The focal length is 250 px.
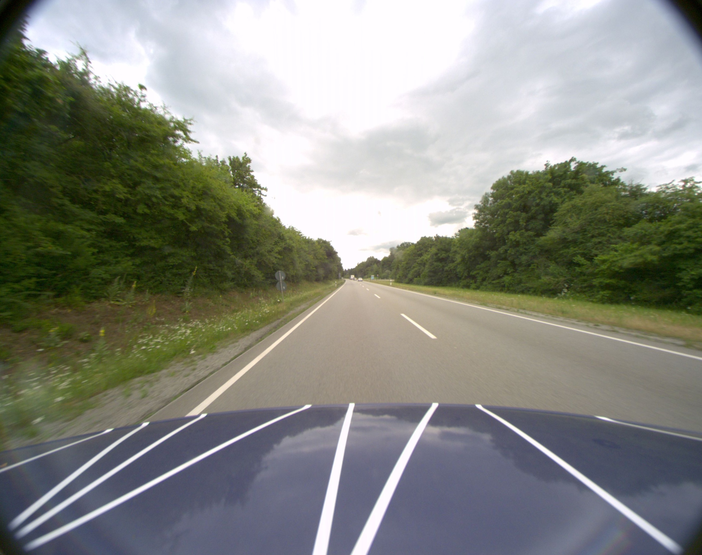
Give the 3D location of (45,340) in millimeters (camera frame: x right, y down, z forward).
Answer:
(-6987, 1374, 5622)

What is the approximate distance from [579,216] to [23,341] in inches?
1173

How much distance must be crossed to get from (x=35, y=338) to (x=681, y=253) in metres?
22.9

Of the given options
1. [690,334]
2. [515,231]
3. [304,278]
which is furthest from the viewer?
[304,278]

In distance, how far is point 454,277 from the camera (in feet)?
131

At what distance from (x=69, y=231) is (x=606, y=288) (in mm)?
26600

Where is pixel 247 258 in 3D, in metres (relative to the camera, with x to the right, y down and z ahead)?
(-8.38, -1.71, 19.80)

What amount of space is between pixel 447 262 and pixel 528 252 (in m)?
18.4

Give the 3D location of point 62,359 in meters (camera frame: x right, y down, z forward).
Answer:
(-6.45, 1.76, 5.49)

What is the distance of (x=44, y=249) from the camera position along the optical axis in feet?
21.1

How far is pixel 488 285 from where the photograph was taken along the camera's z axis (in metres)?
30.3

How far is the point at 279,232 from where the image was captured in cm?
2399

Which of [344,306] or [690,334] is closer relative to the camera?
[690,334]

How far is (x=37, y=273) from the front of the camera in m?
6.30

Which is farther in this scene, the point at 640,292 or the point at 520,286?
the point at 520,286

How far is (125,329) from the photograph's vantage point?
750 centimetres

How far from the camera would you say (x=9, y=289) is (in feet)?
21.1

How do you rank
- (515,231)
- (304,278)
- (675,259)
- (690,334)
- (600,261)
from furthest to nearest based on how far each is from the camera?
(304,278) → (515,231) → (600,261) → (675,259) → (690,334)

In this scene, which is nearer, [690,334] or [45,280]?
[45,280]

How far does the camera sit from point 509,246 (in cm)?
2631

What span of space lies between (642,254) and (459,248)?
89.9 feet

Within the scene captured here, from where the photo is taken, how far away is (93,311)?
23.7 ft

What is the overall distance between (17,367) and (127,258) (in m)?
6.10
